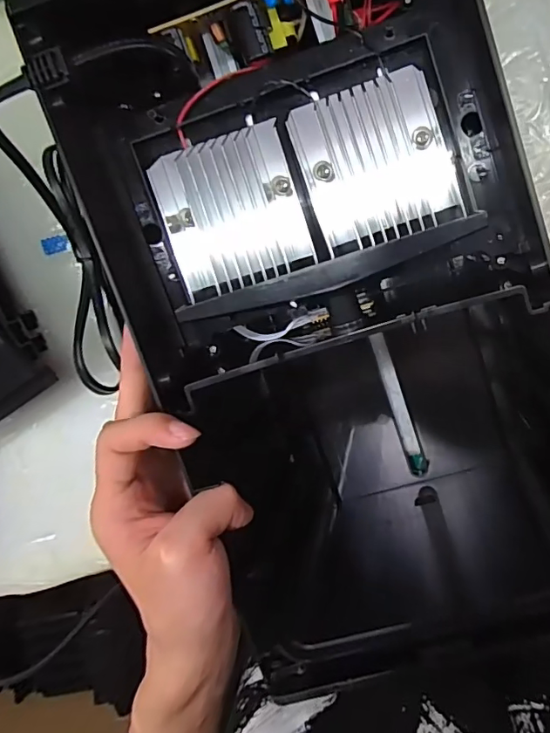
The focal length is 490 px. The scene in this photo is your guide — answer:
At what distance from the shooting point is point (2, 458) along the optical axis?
456 mm

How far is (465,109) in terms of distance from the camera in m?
0.207

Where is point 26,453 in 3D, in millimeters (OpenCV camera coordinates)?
(-188, 58, 447)

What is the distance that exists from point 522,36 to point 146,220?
0.859 feet

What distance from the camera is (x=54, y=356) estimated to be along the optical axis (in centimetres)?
41.8

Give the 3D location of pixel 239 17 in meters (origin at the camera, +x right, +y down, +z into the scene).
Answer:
(-0.016, -0.173, 0.220)

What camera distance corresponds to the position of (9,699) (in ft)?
4.041

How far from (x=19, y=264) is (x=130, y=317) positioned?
0.207 metres

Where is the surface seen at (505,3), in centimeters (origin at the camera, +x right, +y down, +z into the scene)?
(14.9, -23.6, 25.9)

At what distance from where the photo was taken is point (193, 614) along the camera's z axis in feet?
0.803

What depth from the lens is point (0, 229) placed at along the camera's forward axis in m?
0.393

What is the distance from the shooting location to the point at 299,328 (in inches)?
11.47

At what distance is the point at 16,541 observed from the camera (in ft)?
1.577

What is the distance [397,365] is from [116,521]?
19.7 centimetres

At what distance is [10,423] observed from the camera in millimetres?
444
